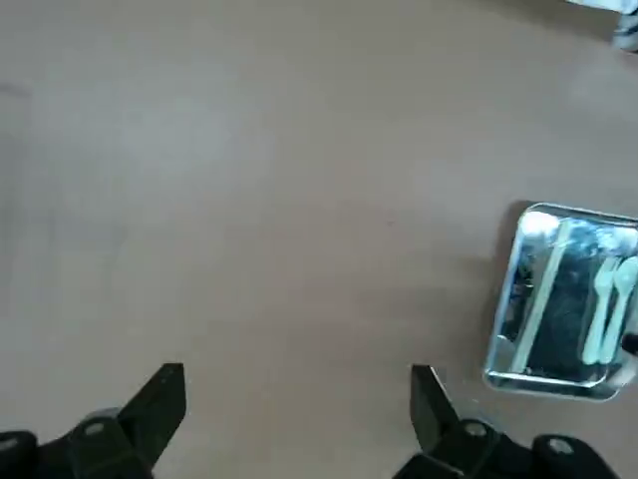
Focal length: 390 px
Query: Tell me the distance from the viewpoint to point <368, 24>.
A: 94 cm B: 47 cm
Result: B
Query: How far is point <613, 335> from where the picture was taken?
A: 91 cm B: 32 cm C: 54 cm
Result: C
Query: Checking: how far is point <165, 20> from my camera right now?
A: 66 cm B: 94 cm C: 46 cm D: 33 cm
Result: C
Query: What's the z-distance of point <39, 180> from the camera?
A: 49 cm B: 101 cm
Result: A
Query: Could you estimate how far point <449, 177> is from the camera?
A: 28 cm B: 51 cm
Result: B
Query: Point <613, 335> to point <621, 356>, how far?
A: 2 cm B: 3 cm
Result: B
